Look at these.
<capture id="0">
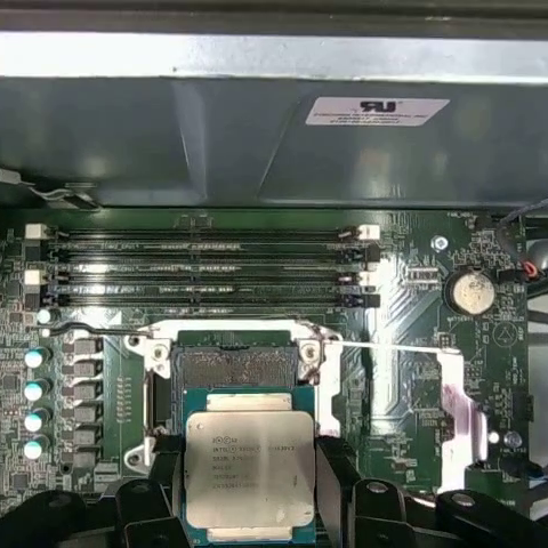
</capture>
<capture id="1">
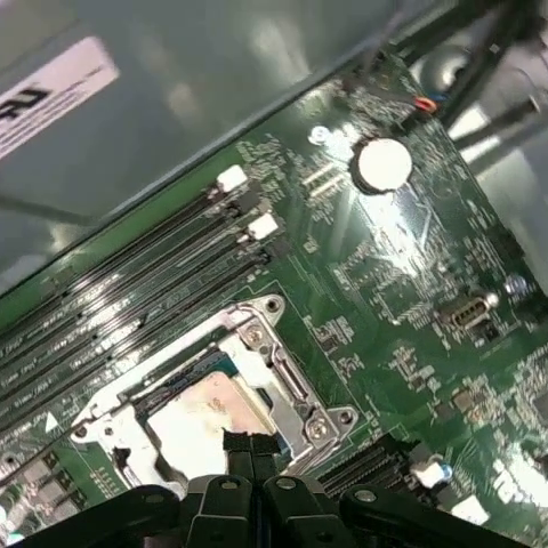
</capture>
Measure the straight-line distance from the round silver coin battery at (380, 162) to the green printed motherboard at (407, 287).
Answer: About 52 mm.
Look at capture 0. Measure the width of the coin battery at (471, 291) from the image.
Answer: 24 mm wide.
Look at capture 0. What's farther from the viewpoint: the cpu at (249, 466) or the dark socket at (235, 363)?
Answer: The dark socket sits farther back.
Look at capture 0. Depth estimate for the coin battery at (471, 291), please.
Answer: Roughly 212 mm.
